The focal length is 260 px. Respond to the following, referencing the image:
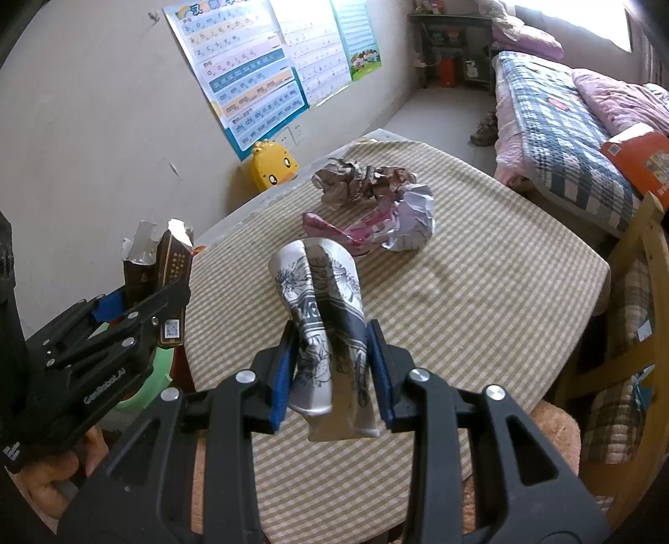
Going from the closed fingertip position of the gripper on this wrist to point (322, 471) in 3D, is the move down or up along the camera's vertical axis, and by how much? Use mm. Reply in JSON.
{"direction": "down", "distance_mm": 162}

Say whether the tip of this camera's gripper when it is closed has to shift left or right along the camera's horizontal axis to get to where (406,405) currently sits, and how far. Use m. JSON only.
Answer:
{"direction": "right", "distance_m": 0.021}

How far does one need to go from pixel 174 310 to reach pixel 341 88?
4.008 feet

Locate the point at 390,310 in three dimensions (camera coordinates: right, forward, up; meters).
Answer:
(0.063, 0.273, -0.051)

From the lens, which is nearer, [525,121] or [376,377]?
[376,377]

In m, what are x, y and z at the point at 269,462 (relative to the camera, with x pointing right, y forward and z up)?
(-0.065, 0.200, -0.204)

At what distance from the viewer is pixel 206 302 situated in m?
0.349

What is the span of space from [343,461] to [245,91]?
89.7cm

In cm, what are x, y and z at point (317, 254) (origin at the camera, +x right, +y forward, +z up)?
(-0.7, 11.6, 0.4)

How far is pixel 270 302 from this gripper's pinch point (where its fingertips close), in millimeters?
208

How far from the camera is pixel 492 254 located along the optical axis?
276 mm

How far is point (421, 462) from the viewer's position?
4.3 centimetres

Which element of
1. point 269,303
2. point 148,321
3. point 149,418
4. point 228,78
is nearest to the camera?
point 149,418

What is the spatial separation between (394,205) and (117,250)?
2.099ft

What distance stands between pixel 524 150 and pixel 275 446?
0.553 m

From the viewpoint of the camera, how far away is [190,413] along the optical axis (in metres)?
0.061

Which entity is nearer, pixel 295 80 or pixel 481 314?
pixel 481 314

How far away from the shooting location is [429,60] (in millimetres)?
1599

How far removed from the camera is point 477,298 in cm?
25.1

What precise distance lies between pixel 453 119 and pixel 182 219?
5.228 feet

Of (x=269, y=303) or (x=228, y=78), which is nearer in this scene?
(x=269, y=303)

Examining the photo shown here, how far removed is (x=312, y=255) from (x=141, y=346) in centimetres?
9.2

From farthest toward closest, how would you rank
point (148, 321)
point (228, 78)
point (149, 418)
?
point (228, 78), point (148, 321), point (149, 418)

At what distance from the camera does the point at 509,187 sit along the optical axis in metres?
0.357

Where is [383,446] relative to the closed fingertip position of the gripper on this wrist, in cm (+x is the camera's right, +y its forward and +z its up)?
(4.5, 6.1, -13.2)

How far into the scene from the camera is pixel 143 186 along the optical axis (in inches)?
19.47

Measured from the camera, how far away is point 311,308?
0.103 m
